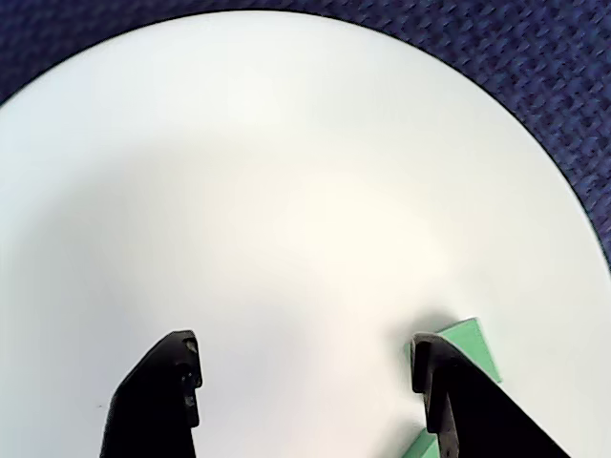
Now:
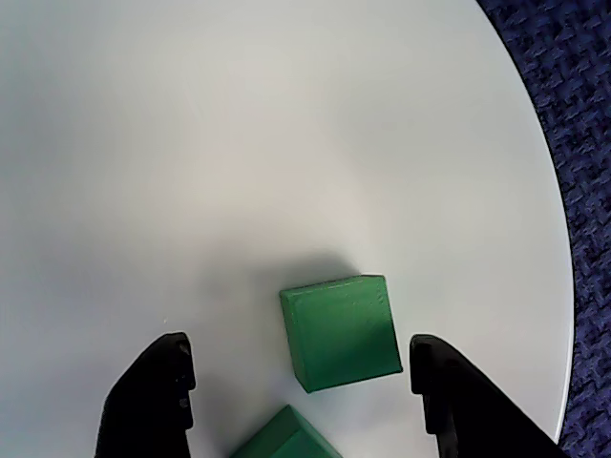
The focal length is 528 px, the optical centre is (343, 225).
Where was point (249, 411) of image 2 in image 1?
[392, 429]
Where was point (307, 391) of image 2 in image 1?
hidden
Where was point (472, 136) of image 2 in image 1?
[505, 206]
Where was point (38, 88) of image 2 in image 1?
[186, 240]
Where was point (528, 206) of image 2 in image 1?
[557, 244]
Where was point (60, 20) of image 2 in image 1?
[186, 186]
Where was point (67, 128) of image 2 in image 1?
[220, 266]
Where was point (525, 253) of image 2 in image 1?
[561, 277]
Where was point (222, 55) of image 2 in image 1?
[320, 193]
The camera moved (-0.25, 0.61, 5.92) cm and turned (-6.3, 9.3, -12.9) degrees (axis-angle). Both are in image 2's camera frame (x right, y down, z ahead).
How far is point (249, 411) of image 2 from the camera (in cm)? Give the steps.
Same point in image 1: (392, 429)
Lens distortion: too large to triangulate
Estimated depth ≈ 11.9 cm
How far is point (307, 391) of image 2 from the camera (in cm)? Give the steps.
Same point in image 1: hidden, so can't triangulate
Estimated depth ≈ 11.0 cm
